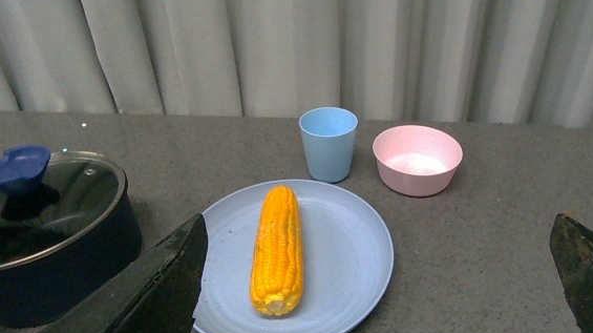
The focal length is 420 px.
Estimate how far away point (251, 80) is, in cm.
71.4
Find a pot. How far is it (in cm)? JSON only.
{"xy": [85, 207], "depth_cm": 45.6}
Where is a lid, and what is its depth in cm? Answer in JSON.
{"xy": [82, 186], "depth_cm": 46.7}
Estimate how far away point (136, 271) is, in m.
0.077
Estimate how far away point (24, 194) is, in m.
0.458
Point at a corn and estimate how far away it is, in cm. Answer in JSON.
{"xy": [276, 277], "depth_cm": 37.5}
